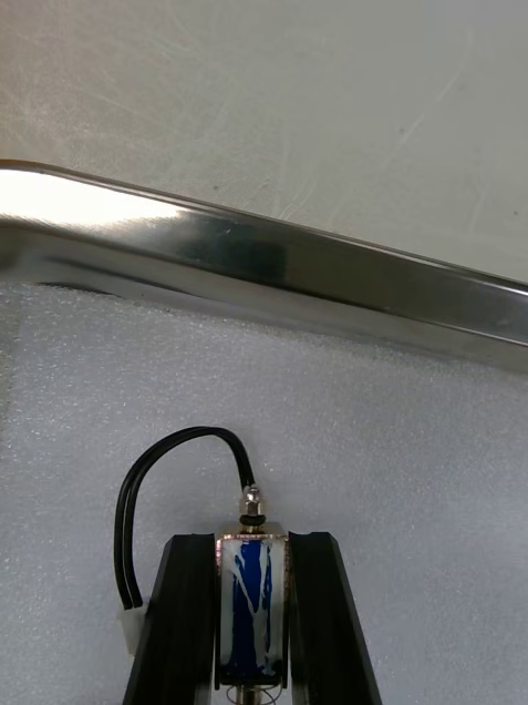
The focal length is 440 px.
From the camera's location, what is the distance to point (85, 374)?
10.7cm

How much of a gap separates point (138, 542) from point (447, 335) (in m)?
0.092

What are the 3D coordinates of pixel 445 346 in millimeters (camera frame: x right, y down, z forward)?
(43, -1, 103)

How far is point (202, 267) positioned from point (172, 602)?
62mm

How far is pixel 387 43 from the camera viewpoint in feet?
0.350

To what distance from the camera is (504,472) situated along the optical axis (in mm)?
121

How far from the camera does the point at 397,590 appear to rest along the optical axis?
0.122 metres

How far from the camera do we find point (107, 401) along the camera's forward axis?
0.108 metres

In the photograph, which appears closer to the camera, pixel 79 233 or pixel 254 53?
pixel 79 233

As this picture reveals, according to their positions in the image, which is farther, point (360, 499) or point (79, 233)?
point (360, 499)

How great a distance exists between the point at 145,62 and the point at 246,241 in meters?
0.060

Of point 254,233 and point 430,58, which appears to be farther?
point 430,58

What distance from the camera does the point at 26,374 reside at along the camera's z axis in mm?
105

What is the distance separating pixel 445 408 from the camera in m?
0.117

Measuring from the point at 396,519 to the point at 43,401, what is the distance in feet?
0.320

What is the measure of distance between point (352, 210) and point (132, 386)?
0.072m

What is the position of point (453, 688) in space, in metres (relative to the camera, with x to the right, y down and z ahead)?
(0.055, 0.097, 0.128)

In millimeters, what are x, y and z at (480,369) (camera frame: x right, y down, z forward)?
(57, 5, 116)

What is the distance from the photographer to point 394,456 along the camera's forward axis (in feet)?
0.384

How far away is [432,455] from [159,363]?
0.249ft

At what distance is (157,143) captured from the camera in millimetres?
104
